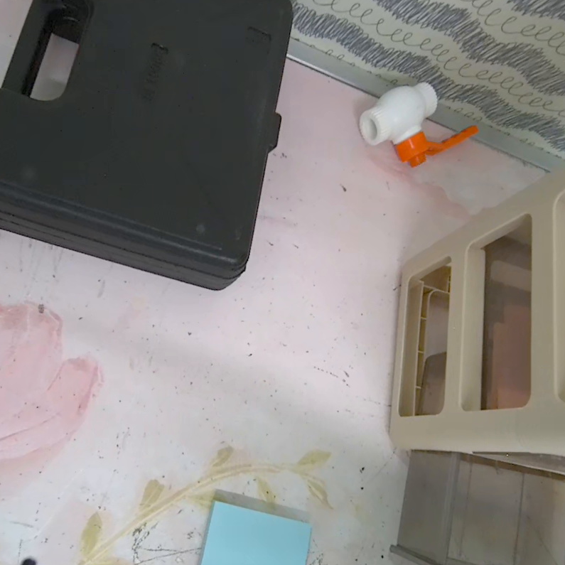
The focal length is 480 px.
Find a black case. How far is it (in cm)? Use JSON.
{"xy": [118, 170], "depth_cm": 31.3}
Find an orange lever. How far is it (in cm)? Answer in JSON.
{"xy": [411, 150], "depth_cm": 45.2}
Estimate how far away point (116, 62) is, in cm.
32.9
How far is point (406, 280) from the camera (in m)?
0.422
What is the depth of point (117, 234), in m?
0.313
